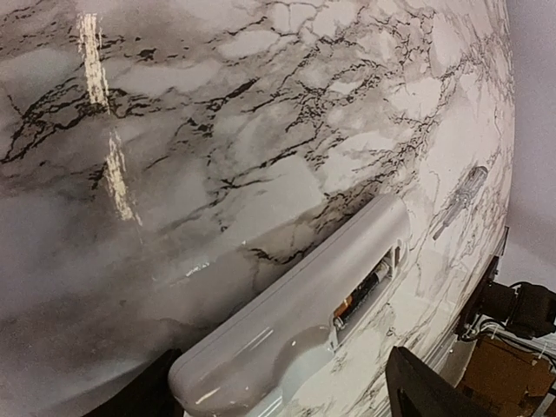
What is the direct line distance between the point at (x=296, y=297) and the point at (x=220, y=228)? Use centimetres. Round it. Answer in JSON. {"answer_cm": 3}
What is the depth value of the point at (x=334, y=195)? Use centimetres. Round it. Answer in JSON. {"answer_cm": 13}
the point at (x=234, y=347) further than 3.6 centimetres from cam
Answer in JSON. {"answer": true}
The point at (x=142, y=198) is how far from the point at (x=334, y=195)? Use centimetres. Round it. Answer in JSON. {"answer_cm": 8}
